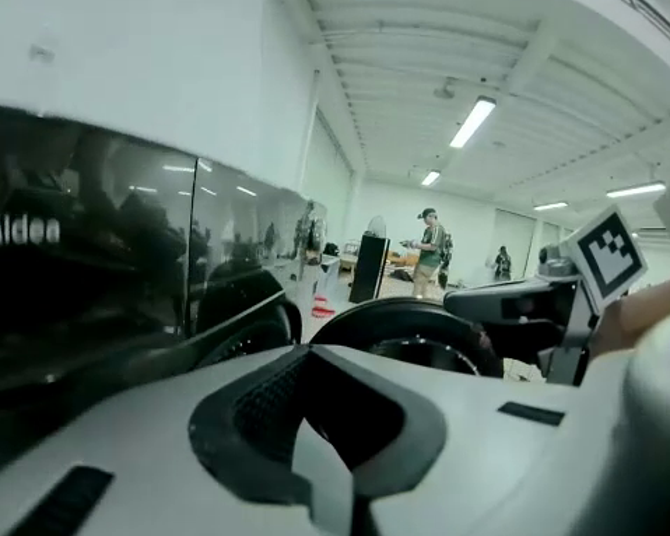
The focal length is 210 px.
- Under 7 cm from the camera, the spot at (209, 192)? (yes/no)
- no
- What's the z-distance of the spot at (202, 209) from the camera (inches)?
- 5.2 in
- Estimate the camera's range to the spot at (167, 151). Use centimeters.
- 9.1 cm
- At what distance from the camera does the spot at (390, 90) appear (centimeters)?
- 214.4 cm
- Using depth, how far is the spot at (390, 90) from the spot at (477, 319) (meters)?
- 3.071 m
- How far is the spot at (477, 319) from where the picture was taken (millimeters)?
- 189 mm
